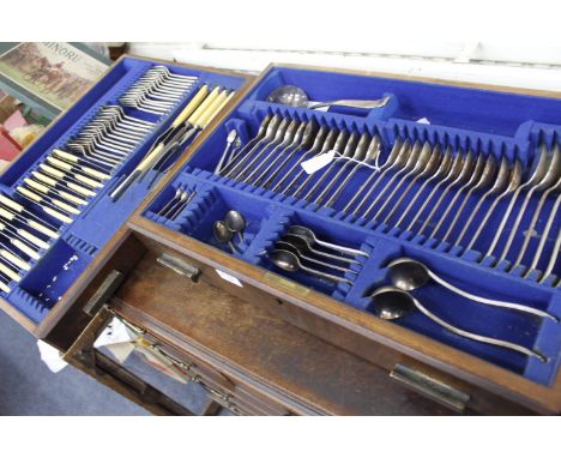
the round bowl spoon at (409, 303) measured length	7 inches
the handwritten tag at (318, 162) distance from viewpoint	26 inches
